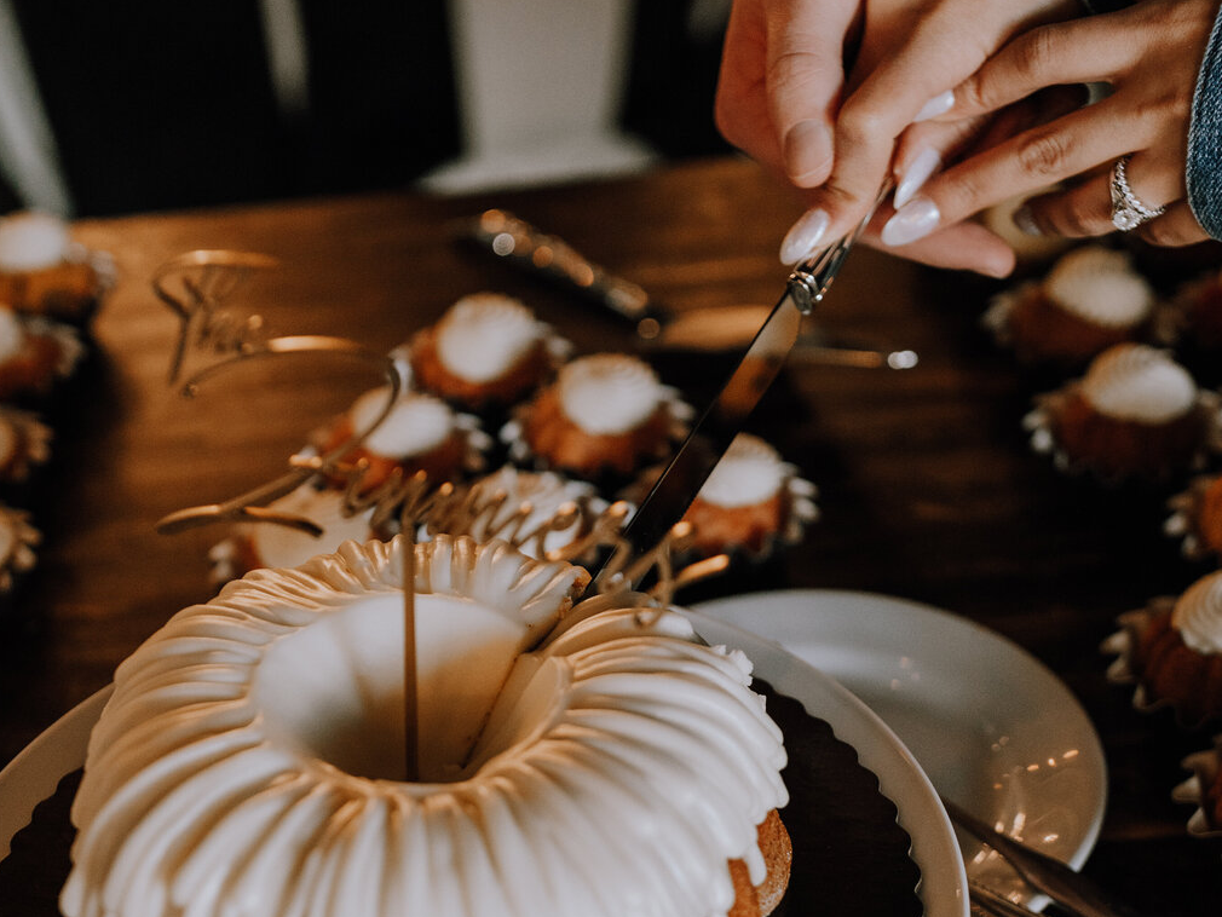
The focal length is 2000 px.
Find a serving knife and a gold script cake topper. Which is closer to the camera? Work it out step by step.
Serving knife: at (643, 301), depth ≈ 93.0 cm
Gold script cake topper: at (353, 476), depth ≈ 64.1 cm
Compare the depths: 64.1 < 93.0
Answer: gold script cake topper
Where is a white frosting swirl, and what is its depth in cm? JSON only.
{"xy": [443, 859], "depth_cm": 49.4}
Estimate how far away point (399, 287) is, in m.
0.97
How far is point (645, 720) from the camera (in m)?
0.52
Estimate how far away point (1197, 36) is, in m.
0.65
